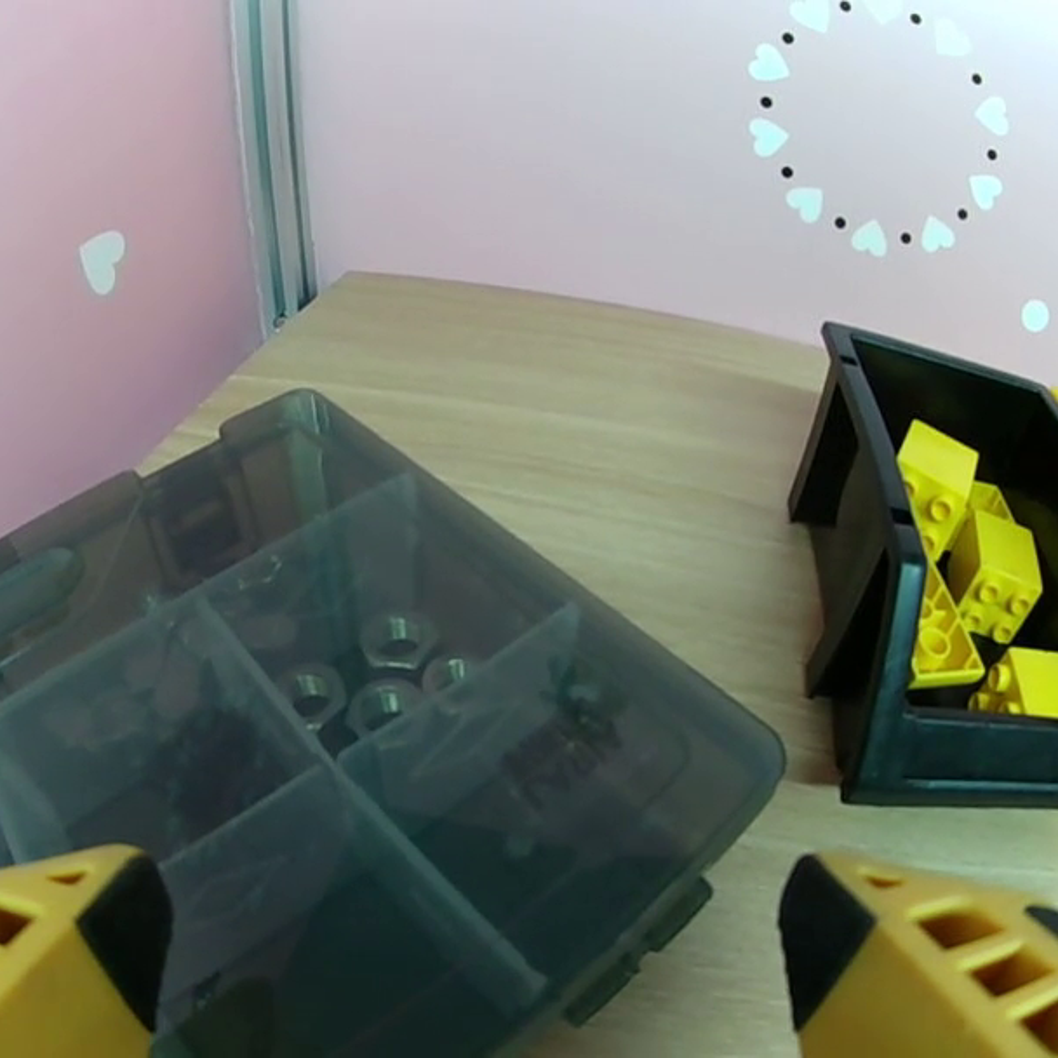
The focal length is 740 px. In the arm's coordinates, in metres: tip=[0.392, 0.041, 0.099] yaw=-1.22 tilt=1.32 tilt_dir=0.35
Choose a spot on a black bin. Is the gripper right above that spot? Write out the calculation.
Black bin: pixel (909, 747)
Where the gripper would land: (482, 962)
Offset right in the image: about 0.115 m
Offset up in the image: about 0.049 m
Image right, in the arm's axes = (cos(yaw), sin(yaw)) = (cos(-1.22), sin(-1.22)) = (0.344, -0.939)
Image up, in the arm's axes = (-sin(yaw), cos(yaw)) = (0.939, 0.344)
Move = offset right * image right + offset up * image up = 0.115 * (0.344, -0.939) + 0.049 * (0.939, 0.344) = (0.086, -0.091) m
New position = tip + move = (0.392, 0.041) + (0.086, -0.091) = (0.478, -0.050) m
Distance to move = sqrt(0.086^2 + (-0.091)^2) = 0.125 m
Lined up (within 0.02 m)? 0.125 >= 0.02, so no
